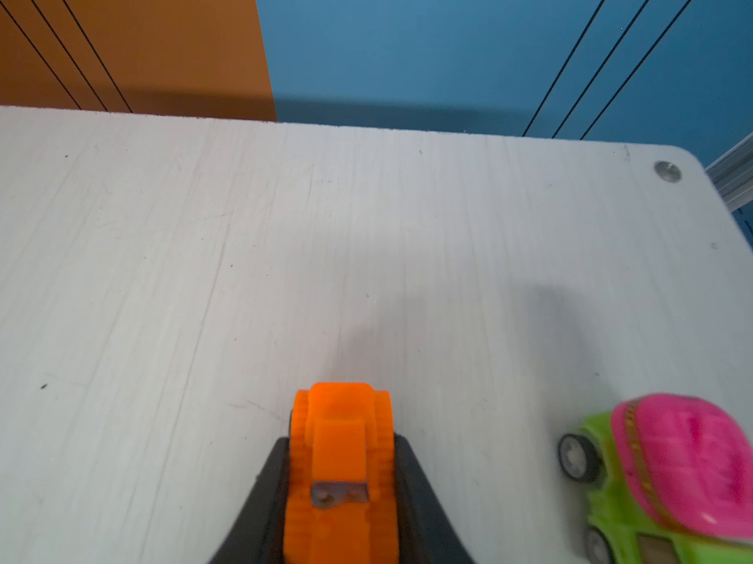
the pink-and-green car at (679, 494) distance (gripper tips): 8.2 cm
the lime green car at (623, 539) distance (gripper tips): 7.8 cm
